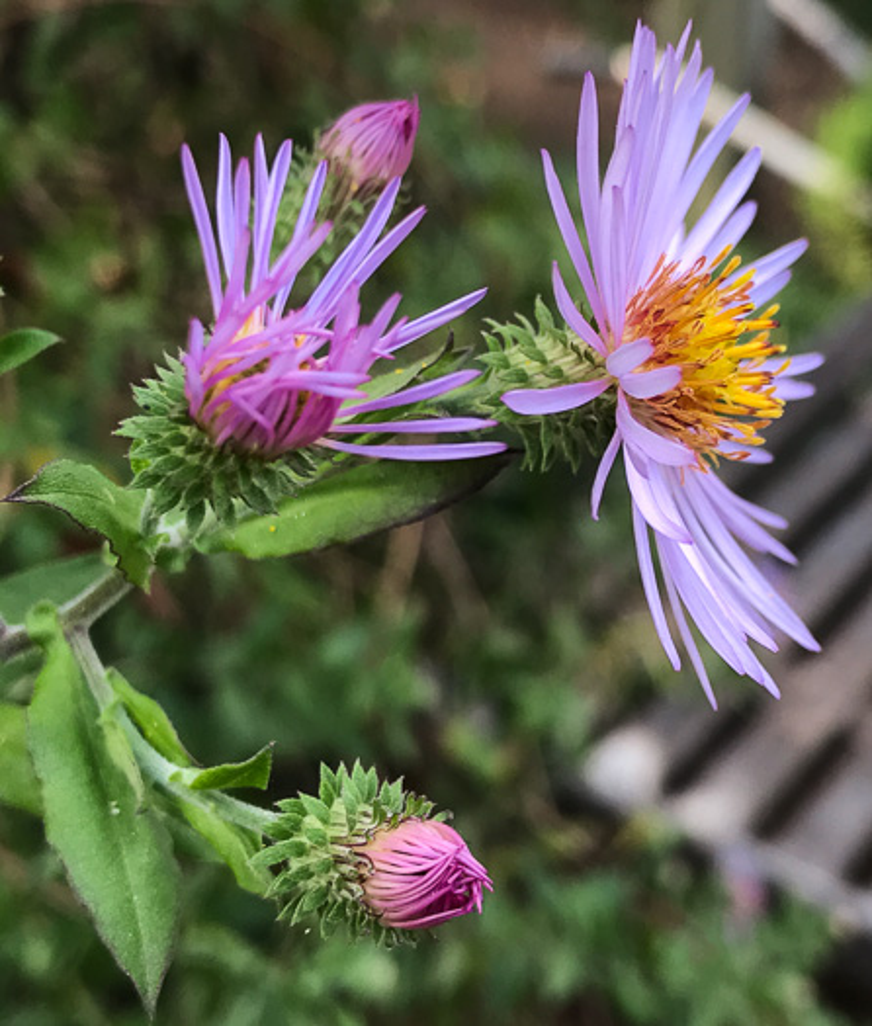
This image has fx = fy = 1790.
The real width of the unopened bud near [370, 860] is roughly 0.9 cm.
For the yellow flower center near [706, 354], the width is 1.2 cm.
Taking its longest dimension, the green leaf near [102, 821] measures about 2.4 cm.
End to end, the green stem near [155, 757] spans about 1.7 cm.
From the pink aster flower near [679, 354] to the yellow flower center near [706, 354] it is 0.2 cm.
